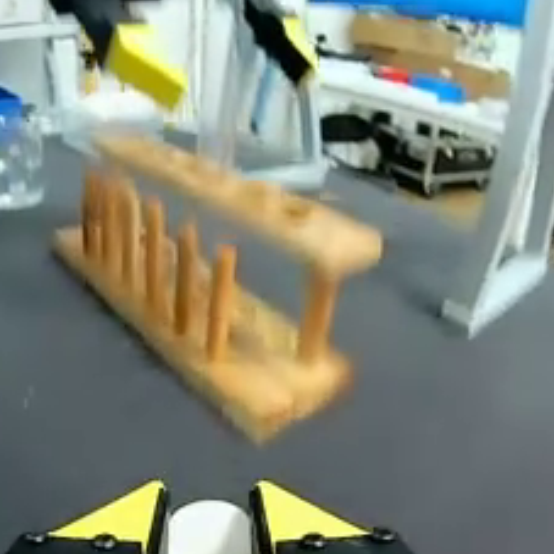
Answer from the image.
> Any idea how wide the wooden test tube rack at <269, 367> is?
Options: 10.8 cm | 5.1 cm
10.8 cm
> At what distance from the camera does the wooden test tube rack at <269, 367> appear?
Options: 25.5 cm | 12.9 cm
25.5 cm
